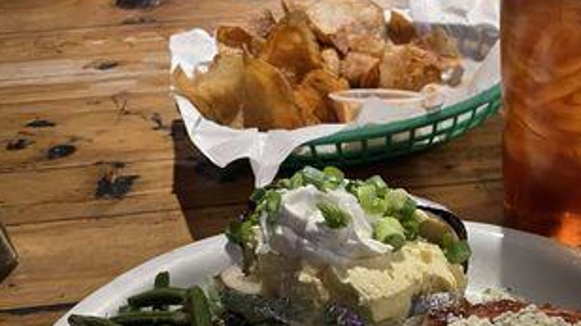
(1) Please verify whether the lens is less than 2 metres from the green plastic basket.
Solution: Yes
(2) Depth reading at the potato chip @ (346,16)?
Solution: 0.876 metres
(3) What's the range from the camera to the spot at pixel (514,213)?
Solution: 0.779 metres
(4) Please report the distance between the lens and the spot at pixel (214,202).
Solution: 0.792 metres
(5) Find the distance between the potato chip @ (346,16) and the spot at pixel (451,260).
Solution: 0.268 metres
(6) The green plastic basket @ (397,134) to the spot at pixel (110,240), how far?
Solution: 0.181 metres
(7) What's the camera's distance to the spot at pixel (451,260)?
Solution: 0.680 metres
